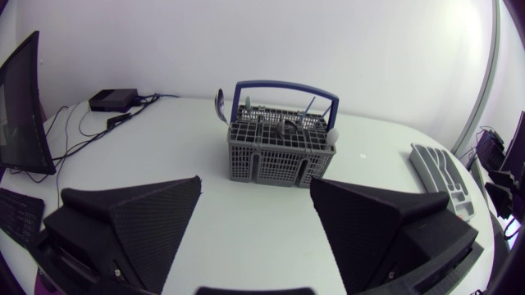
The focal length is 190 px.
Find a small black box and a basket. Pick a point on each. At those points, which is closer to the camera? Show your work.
Small black box: at (114, 100), depth ≈ 58.5 cm
Basket: at (281, 152), depth ≈ 35.3 cm
Depths: 35.3 < 58.5
Closer: basket
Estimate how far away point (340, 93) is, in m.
0.70
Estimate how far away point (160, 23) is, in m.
0.55
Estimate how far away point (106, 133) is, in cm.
50.3
